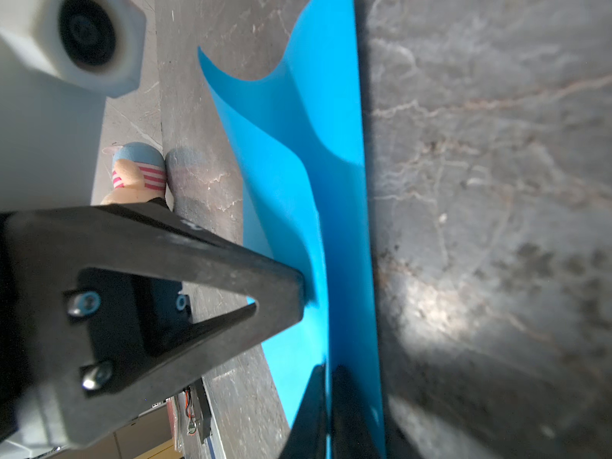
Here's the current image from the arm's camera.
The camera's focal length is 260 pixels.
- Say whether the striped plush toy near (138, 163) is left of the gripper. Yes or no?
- Yes
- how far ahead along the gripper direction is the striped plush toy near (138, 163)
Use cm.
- ~32.9 cm
